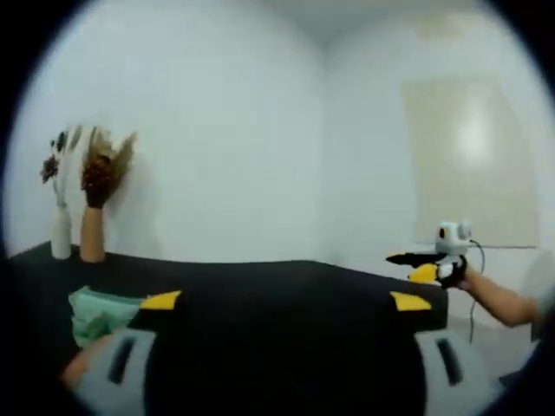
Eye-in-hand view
i need the depth for the black tabletop located at (260, 286)
Answer: 44.8 cm
Is the spot at (323, 152) farther from the camera than the spot at (365, 328), or is it the other way around?
Answer: the spot at (323, 152)
What's the range from the camera to the spot at (259, 167)?
Answer: 74.2 cm
What's the depth to the spot at (393, 218)?
Answer: 64.5 cm
Depth of the spot at (207, 268) from the viewer?
Answer: 52.6 cm
